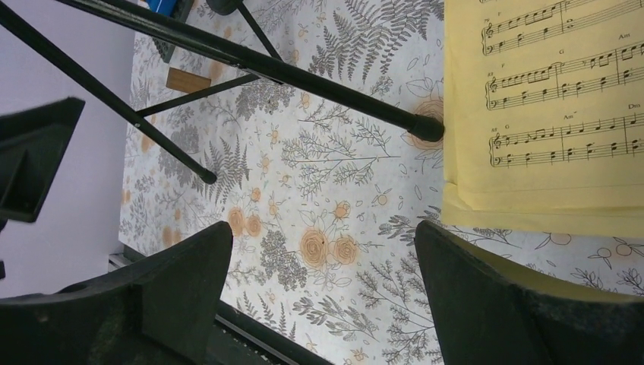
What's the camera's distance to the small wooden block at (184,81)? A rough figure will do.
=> about 48 cm
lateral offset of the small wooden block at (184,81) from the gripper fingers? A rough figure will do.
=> left: 21 cm
